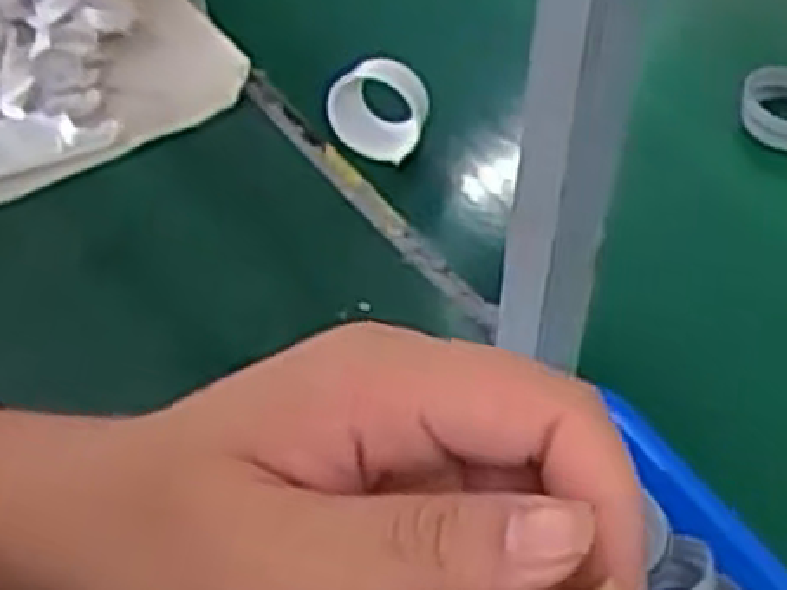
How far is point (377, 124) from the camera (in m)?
0.75
